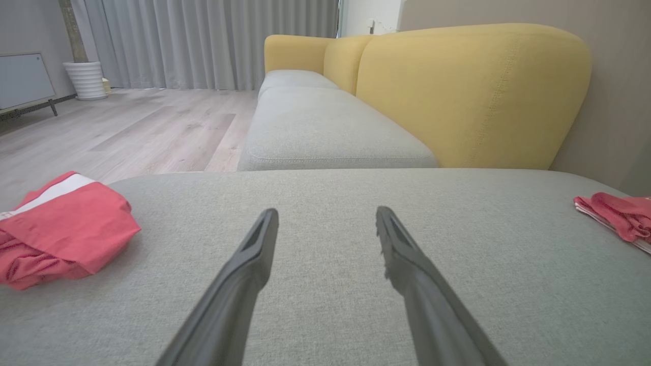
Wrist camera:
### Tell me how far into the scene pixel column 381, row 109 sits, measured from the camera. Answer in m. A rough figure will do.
1.20 metres

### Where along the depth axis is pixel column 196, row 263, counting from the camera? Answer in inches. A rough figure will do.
10 inches

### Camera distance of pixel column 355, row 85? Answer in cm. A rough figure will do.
164 centimetres

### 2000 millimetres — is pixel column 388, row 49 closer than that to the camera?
yes

